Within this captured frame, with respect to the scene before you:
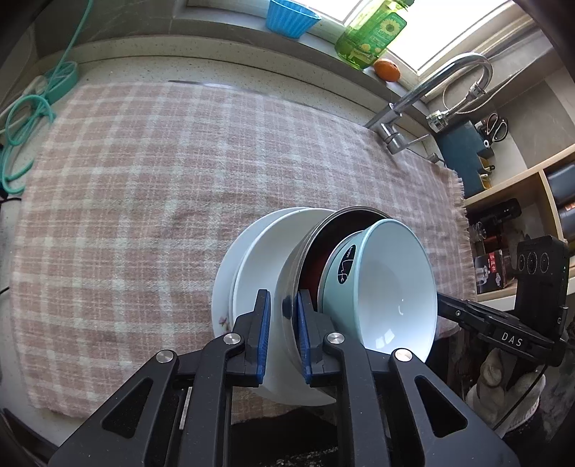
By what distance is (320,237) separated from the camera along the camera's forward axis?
128 mm

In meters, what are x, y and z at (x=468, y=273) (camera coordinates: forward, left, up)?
(0.448, -0.515, -0.097)

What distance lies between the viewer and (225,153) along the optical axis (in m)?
0.235

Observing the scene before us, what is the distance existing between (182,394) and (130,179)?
0.206m

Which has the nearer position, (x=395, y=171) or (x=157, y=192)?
(x=157, y=192)

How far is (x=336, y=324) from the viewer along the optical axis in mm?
101

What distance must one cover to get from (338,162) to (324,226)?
0.217 meters

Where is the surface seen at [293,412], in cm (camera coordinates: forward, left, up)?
(18.9, -1.1, -19.3)

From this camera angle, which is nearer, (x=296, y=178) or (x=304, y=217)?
(x=304, y=217)

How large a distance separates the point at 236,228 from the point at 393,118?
364 mm

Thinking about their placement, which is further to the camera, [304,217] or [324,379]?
[304,217]

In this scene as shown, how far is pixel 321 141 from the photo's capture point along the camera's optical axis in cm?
30.7

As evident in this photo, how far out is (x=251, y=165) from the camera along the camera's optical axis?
0.801 feet

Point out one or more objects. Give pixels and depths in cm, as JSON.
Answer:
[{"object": "pale green bowl", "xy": [336, 283], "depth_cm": 11.1}]

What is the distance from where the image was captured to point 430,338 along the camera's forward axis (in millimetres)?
132

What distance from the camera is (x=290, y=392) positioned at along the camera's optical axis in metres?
0.140

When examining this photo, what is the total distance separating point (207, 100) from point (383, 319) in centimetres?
32.6

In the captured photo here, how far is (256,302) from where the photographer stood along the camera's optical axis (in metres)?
0.108
